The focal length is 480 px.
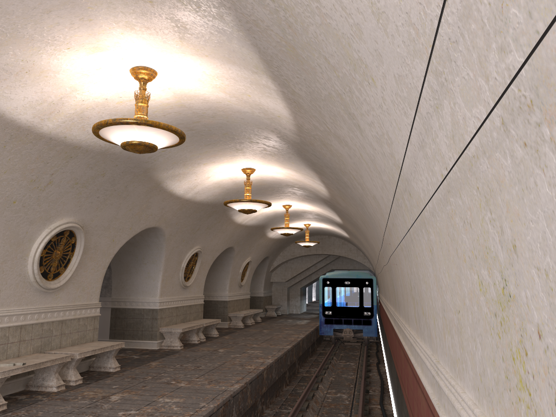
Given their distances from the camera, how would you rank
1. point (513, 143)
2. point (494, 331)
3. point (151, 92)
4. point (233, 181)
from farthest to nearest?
point (233, 181)
point (151, 92)
point (494, 331)
point (513, 143)

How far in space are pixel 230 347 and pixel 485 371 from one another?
1134 centimetres

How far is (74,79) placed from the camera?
5.42m

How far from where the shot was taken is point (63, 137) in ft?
21.0

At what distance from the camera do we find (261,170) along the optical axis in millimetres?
10196

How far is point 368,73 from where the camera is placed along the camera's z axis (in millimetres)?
2104

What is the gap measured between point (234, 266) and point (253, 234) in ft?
4.81

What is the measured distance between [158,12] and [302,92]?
1.41 metres

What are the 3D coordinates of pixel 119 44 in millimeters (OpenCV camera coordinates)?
(-1607, -1656, 4872)

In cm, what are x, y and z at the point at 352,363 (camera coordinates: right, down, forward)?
(262, 548, 1701)

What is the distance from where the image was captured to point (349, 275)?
18358mm

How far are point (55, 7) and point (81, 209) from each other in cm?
443

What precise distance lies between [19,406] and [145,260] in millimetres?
5901

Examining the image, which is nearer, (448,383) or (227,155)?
(448,383)

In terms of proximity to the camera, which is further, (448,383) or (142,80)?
(142,80)

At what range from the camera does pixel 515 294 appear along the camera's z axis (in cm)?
107

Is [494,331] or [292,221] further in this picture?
[292,221]

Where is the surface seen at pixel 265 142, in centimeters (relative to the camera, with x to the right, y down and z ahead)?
(-21, -107, 782)

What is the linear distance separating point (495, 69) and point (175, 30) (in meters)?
4.01

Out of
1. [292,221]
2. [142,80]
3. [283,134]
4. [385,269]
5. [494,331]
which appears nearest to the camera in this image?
[494,331]

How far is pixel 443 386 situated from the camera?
7.59ft

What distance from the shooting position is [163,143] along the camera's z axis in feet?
17.6

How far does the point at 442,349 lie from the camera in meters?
2.43
